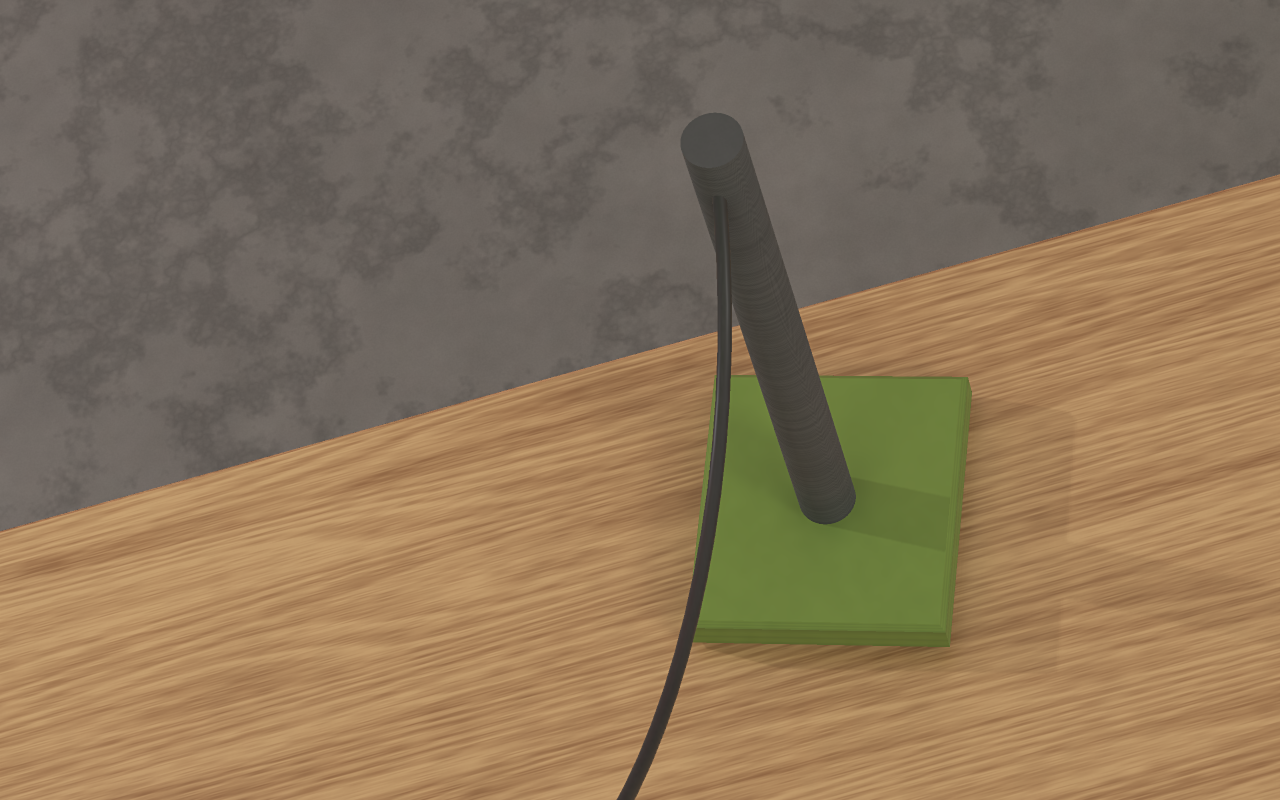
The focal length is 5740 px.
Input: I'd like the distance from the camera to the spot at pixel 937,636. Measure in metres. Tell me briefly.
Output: Roughly 1.86 m.
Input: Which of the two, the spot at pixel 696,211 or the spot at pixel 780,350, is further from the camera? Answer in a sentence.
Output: That's the spot at pixel 696,211.
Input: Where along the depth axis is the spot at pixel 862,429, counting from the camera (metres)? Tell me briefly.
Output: Close to 1.90 m.
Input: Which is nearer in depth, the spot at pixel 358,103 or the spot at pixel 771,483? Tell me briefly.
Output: The spot at pixel 771,483, I think.
